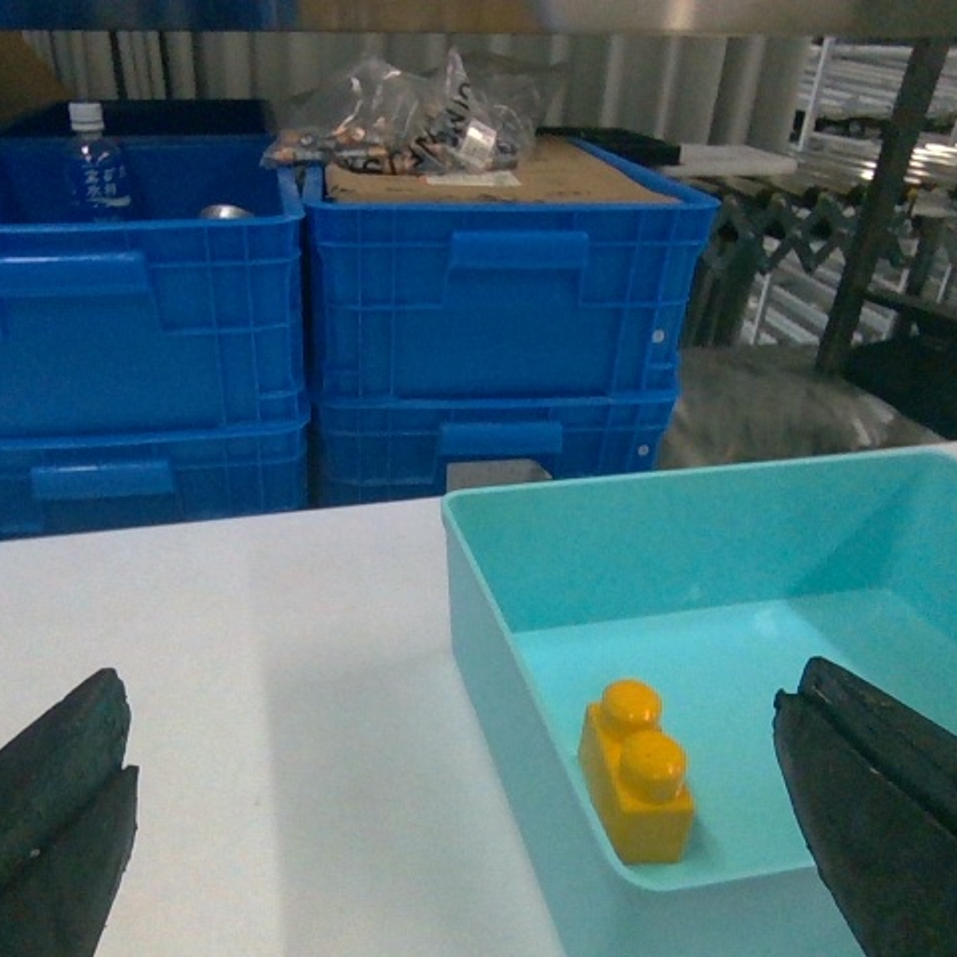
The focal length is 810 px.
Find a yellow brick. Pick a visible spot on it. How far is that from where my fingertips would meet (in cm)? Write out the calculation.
Where the fingertips would meet: pixel (463, 682), depth ≈ 10.0 cm
Yellow brick: pixel (638, 774), depth ≈ 32.7 cm
Ahead = object depth - fingertip depth = 32.7 - 10.0 = 22.7 cm
Right of the fingertips ≈ 9.1 cm
Down from the fingertips ≈ 8.9 cm
Total distance = sqrt(ahead^2 + right^2 + down^2) = sqrt(22.7^2 + 9.1^2 + 8.9^2) = 26.0 cm
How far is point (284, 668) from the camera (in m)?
0.465
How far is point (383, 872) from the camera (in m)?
0.352
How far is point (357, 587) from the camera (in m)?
0.530
